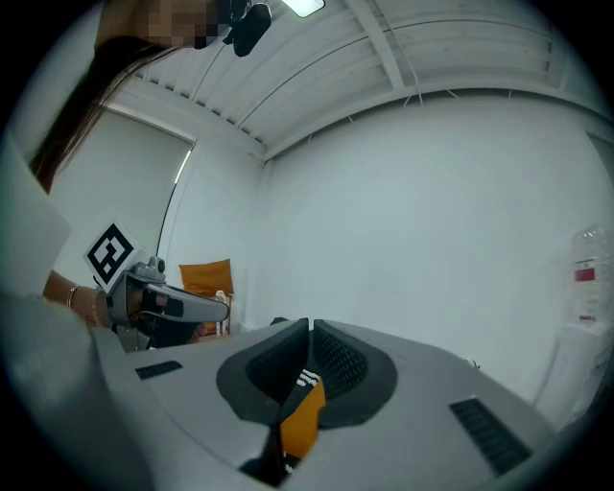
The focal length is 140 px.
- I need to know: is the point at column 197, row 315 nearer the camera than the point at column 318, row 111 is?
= Yep.
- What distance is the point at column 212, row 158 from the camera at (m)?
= 1.47
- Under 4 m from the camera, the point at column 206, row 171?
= Yep.
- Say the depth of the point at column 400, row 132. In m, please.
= 0.97
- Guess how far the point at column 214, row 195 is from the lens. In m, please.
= 1.49
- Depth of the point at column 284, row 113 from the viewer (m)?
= 1.44
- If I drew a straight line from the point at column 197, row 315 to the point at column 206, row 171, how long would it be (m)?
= 1.98
